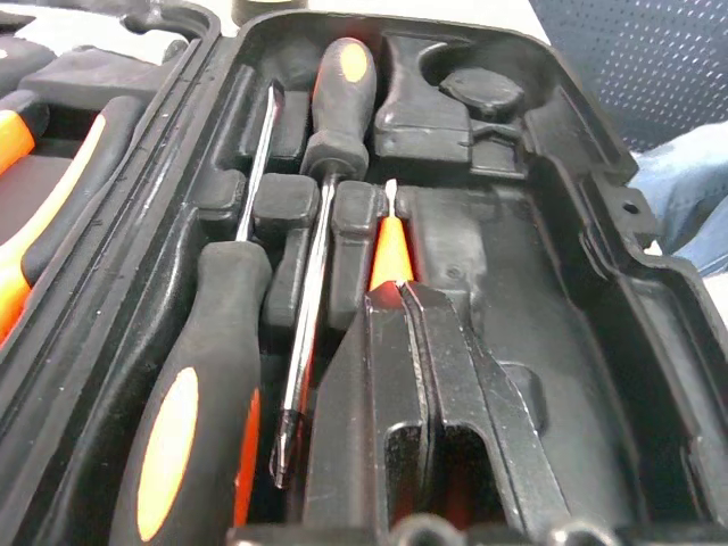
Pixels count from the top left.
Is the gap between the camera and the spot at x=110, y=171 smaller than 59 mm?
no
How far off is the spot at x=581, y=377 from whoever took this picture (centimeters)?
12.1 cm
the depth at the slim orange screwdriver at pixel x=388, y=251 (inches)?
4.9 in
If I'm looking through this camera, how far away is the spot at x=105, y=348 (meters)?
0.094 m
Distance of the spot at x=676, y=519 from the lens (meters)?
0.091 m
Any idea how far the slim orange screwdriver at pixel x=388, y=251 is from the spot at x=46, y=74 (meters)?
0.144 m
